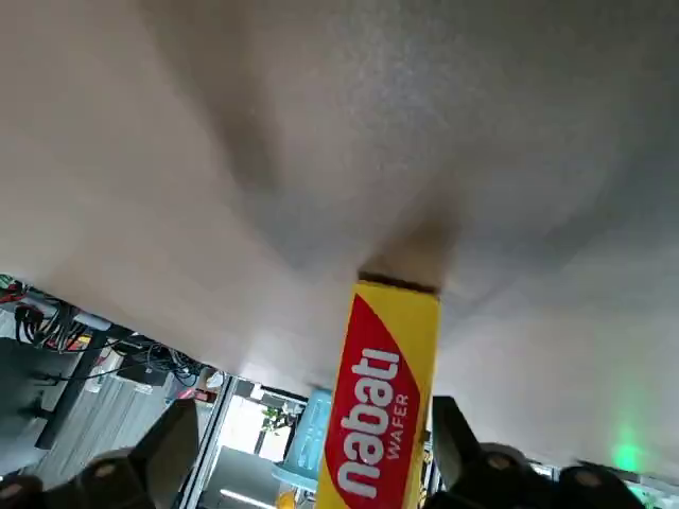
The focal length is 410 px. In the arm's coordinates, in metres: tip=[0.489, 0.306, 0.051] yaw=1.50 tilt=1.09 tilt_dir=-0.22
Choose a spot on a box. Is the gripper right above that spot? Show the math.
Box: pixel (382, 425)
Spot straight below the gripper: (354, 277)
Error right in the image ≈ 0.025 m
Error up in the image ≈ 0.012 m (measured in the arm's xy plane; from this camera angle, the point appears below the landing spot)
Image right, in the arm's axes = (cos(yaw), sin(yaw)) = (cos(1.50), sin(1.50)) = (0.071, 0.997)
Image up, in the arm's axes = (-sin(yaw), cos(yaw)) = (-0.997, 0.071)
Move = error right × image right + error up × image up = 0.025 × (0.071, 0.997) + 0.012 × (-0.997, 0.071) = (-0.010, 0.026) m
Target = tip + move = (0.489, 0.306) + (-0.010, 0.026) = (0.479, 0.332) m
Length of the move = √((-0.010)² + 0.026²) = 0.028 m
Lined up (within 0.02 m)? 0.028 ≥ 0.02, so no
